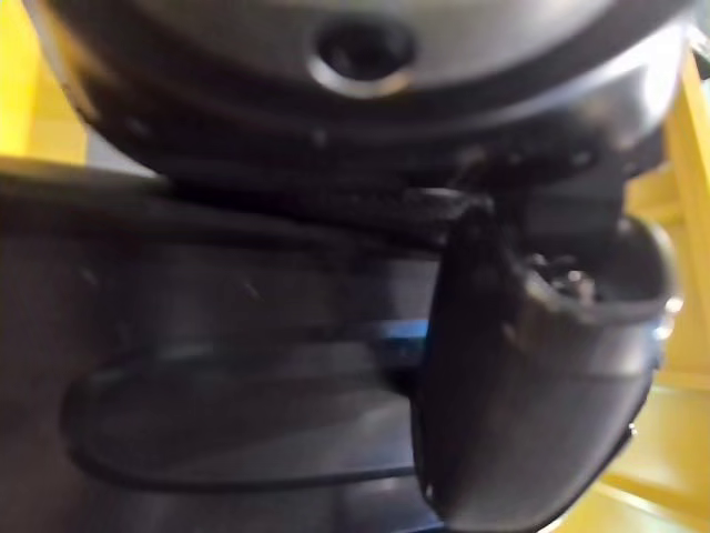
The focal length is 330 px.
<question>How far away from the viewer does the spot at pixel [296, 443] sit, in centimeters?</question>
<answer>8.4 centimeters</answer>
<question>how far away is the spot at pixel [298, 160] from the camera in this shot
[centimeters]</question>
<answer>5.4 centimeters</answer>
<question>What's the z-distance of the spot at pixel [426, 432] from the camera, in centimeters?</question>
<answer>7.3 centimeters</answer>
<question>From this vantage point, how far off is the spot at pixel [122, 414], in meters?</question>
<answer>0.074 meters</answer>
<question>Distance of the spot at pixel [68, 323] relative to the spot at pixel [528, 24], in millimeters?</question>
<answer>94 millimeters</answer>
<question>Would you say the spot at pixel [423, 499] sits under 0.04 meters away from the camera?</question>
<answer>no</answer>
